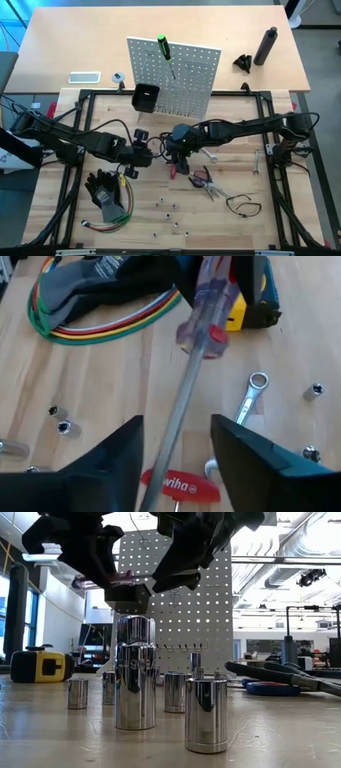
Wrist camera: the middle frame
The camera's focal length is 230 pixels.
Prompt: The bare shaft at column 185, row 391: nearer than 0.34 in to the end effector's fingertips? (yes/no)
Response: No.

